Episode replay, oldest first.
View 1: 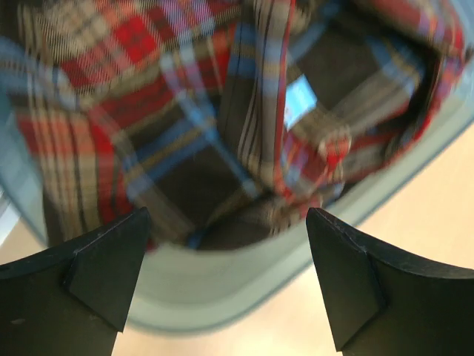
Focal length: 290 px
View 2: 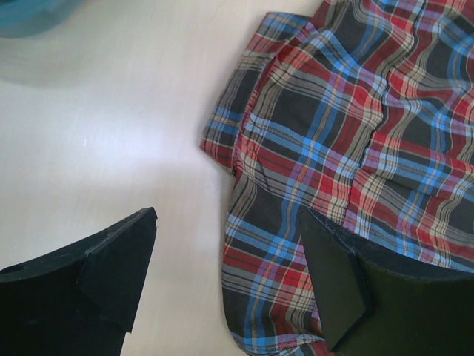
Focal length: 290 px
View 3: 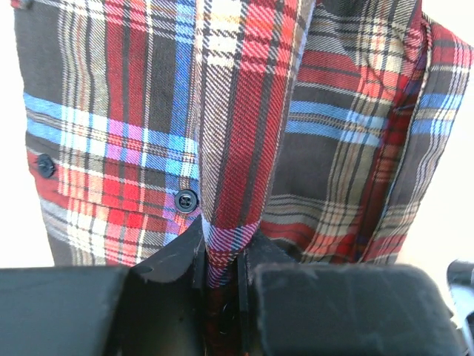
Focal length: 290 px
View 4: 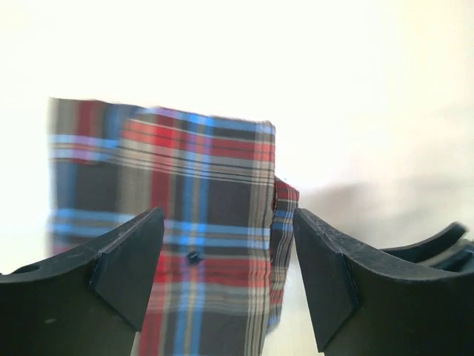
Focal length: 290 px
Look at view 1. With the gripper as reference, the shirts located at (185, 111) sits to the left.
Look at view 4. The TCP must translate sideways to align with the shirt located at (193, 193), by 4 cm to the left.
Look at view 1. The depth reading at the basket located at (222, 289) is 19 cm.
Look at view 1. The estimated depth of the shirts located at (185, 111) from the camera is 17 cm.
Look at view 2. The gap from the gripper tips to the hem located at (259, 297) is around 19 cm.
